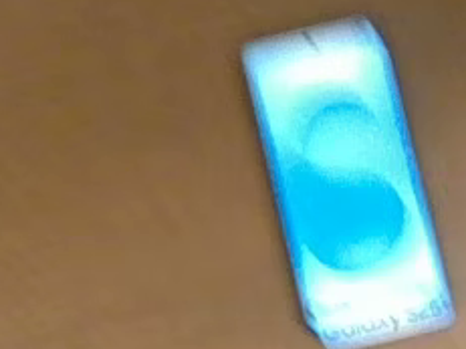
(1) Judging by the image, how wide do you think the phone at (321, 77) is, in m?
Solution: 0.077 m
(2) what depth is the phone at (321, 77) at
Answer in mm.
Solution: 349 mm
